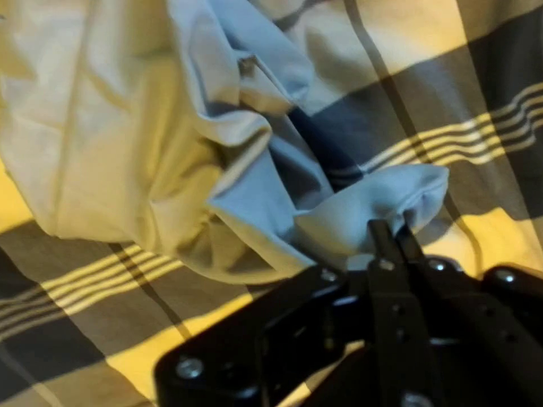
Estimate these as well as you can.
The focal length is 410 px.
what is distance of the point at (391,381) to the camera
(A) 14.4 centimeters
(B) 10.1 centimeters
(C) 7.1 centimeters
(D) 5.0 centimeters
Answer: (C)
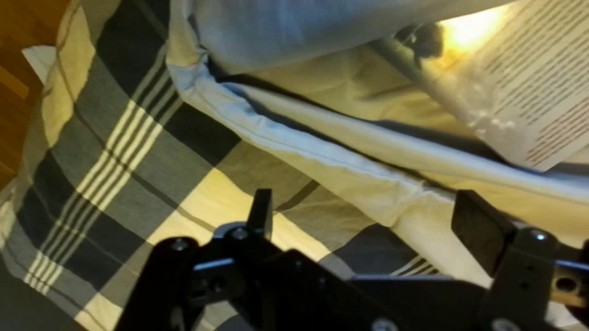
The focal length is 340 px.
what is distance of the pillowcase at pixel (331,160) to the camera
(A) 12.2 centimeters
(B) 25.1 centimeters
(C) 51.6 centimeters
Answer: (B)
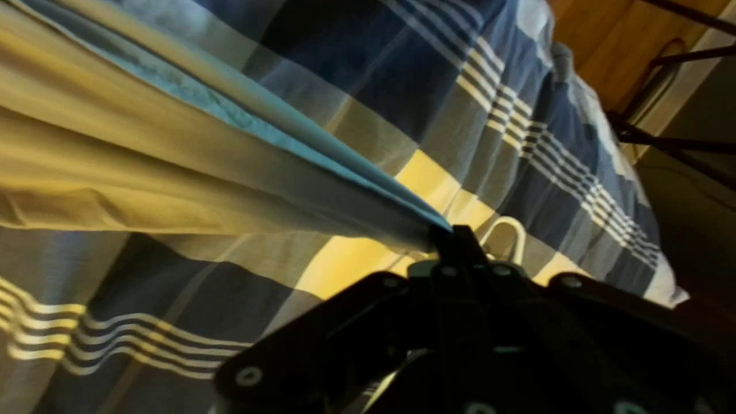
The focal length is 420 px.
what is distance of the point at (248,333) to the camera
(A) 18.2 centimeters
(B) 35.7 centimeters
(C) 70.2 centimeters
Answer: (B)
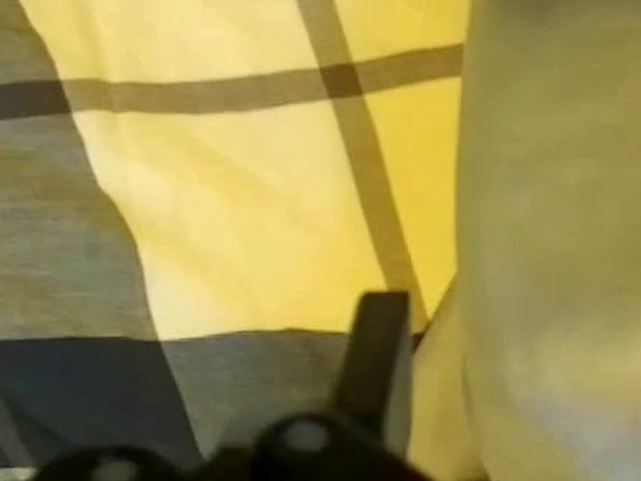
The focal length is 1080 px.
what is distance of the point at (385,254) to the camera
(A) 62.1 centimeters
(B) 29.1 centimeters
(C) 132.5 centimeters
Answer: (B)
